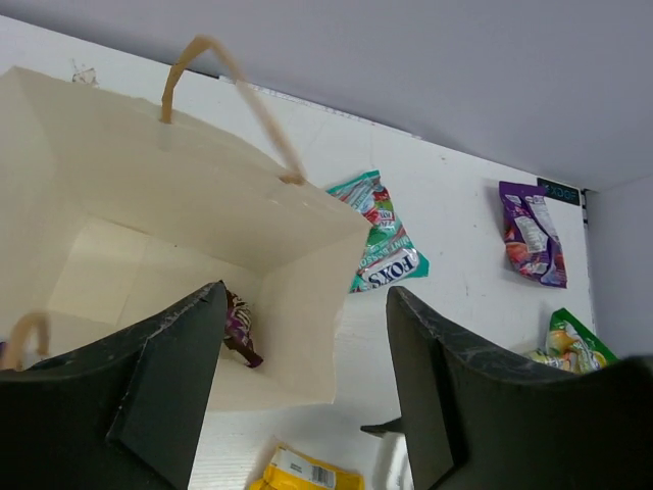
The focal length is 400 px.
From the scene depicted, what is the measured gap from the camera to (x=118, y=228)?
44.6 cm

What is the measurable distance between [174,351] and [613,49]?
0.55 meters

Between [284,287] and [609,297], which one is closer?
[284,287]

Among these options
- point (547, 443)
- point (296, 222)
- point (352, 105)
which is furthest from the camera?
point (352, 105)

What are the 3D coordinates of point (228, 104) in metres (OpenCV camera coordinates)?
(-0.119, -0.190, 0.525)

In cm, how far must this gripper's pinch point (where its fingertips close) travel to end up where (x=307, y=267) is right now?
19.8

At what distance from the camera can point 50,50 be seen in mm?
456

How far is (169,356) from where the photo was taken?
0.10 meters

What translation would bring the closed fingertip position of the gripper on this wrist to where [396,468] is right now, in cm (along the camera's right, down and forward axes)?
(5.9, 13.6, 12.7)

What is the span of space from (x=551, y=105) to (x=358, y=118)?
0.26 meters

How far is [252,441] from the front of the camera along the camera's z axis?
1.482ft

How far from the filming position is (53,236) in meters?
0.36

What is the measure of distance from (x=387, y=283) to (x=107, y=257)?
1.094ft

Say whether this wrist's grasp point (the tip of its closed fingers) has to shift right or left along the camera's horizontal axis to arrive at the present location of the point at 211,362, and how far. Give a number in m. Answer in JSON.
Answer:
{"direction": "left", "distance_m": 0.030}

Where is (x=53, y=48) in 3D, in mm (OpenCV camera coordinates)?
(-306, -231, 457)

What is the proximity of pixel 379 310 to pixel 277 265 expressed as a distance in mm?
181

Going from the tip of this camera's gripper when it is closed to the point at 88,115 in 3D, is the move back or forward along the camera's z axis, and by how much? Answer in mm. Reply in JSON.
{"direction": "forward", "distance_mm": 87}

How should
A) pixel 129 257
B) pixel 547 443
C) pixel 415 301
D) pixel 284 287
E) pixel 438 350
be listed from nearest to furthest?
pixel 547 443 < pixel 438 350 < pixel 415 301 < pixel 284 287 < pixel 129 257

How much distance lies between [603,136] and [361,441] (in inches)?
22.21

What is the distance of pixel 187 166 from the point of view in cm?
27.4

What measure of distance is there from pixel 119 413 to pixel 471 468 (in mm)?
65

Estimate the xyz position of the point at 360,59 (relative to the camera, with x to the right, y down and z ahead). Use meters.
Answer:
(0.051, -0.232, 0.489)

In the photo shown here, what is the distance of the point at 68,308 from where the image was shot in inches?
16.23

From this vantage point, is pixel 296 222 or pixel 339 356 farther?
pixel 339 356

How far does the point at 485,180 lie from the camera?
66.8 cm

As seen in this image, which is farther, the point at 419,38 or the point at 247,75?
the point at 247,75

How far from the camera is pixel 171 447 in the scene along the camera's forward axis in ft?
0.33
